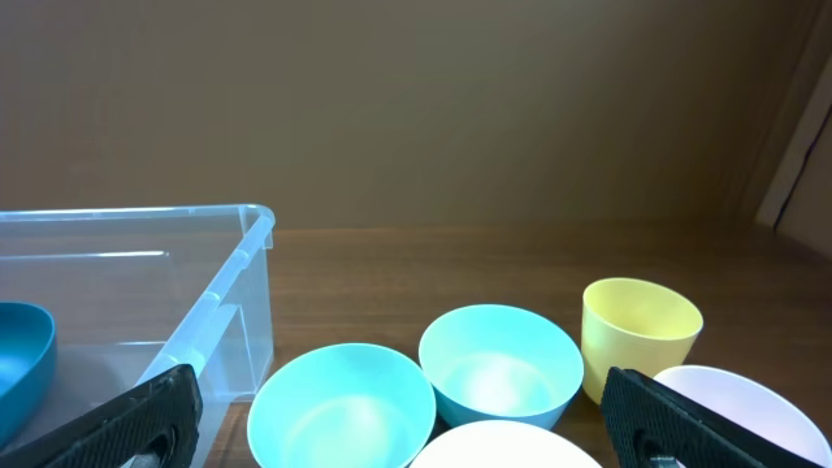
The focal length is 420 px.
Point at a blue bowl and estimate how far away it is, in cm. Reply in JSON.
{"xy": [342, 414], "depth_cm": 31.7}
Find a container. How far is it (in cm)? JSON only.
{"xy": [146, 277], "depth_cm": 36.1}
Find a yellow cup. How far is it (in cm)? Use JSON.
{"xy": [642, 320], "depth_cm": 33.7}
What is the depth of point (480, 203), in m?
0.64
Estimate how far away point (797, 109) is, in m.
0.59
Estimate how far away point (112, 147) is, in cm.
57.0
